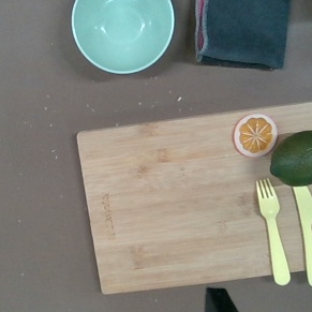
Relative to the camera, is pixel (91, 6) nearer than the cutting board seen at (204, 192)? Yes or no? Yes.
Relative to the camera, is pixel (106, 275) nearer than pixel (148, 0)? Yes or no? No.
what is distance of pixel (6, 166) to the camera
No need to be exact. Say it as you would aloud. Fifty-six centimetres.
